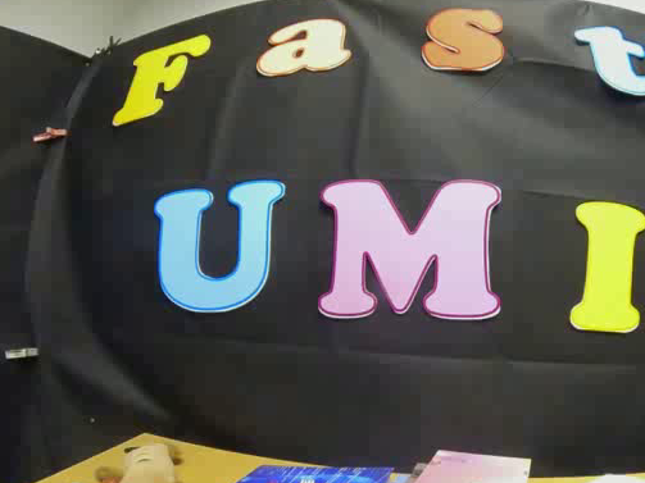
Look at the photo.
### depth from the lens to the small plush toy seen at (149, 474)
60.0 cm

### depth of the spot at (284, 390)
88.4 cm

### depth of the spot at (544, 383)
72.0 cm

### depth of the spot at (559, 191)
77.8 cm

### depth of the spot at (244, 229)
96.8 cm

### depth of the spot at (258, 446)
88.9 cm

